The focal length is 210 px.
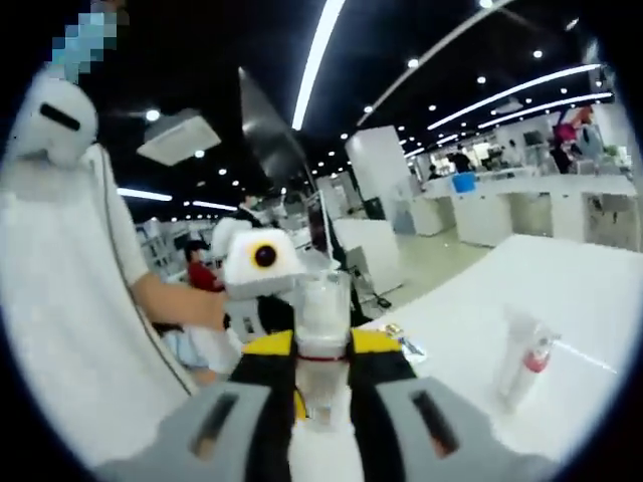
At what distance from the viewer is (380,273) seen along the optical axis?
2.034 meters

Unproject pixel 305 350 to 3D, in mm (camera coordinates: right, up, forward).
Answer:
(-9, -60, 100)

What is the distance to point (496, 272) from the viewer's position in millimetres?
484

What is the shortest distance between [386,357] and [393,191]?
373.7 cm

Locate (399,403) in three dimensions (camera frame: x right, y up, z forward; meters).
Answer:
(0.028, -0.060, 0.055)

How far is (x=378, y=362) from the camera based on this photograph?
0.252 ft

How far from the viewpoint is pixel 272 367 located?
77mm

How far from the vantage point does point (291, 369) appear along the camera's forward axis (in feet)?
0.254

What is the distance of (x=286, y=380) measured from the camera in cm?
7.1

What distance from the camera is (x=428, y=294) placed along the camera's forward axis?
560 mm

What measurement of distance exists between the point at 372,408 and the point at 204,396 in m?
0.063

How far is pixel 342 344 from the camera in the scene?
98 millimetres

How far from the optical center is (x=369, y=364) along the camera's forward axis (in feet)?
0.250

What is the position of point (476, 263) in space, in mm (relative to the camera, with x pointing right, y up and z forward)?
(530, -87, 580)

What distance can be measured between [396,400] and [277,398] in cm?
4.4

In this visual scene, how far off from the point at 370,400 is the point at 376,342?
1.32 inches
